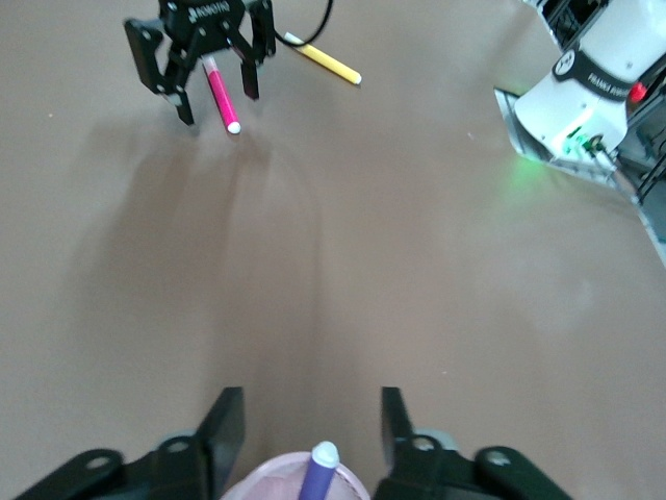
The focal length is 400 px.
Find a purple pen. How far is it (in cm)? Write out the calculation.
Pixel: (317, 473)
Edge pixels: (307, 468), (333, 477)
Apparent size = √((333 − 307)² + (477 − 468)²) = 28 px
True size ≈ 1.2 cm
Depth = focal length × true size ÷ apparent size = 400 × 1.2 ÷ 28 = 17.1 cm
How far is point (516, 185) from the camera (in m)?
0.635
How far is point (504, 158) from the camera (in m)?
0.667
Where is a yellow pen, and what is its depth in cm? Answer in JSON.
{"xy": [324, 59], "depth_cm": 61.1}
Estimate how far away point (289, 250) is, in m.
0.421
